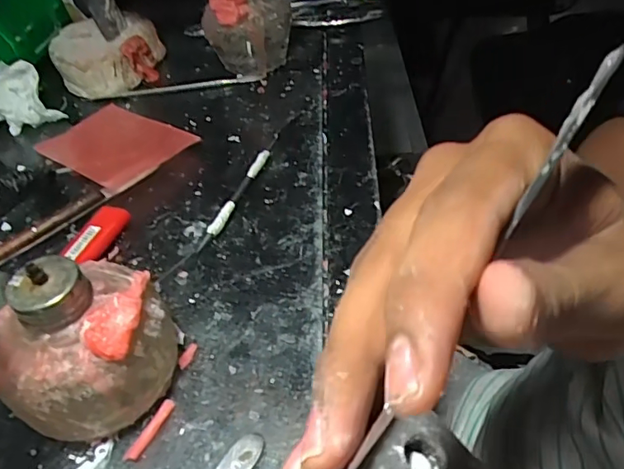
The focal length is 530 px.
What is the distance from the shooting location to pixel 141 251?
32.3 centimetres

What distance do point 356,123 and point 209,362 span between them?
21.5 cm

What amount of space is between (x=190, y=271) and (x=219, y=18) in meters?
0.220

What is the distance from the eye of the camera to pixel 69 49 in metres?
0.459

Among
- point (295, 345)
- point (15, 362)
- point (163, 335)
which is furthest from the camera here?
point (295, 345)

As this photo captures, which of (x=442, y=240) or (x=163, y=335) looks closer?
(x=442, y=240)

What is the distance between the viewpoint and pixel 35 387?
211mm

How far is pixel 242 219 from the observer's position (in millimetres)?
332

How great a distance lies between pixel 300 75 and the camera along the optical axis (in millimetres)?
450

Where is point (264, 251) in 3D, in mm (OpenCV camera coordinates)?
(-28, 10, 312)

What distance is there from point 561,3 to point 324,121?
1.276 meters

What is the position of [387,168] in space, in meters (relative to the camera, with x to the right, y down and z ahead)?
(0.069, -0.060, 0.486)

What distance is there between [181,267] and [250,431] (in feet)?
0.360

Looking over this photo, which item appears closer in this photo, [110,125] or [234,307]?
[234,307]

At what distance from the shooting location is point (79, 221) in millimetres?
345

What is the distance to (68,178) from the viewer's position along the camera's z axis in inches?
15.02

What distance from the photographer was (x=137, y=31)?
47.3 centimetres

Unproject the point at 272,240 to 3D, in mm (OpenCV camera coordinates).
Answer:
(-23, 4, 317)

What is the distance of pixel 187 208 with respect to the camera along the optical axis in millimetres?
346

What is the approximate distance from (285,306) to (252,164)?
0.391 ft

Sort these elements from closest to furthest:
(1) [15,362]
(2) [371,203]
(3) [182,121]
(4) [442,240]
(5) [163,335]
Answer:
(4) [442,240]
(1) [15,362]
(5) [163,335]
(2) [371,203]
(3) [182,121]

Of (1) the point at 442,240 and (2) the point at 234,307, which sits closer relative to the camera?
(1) the point at 442,240

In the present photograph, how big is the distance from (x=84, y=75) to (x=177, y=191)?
16.7 centimetres
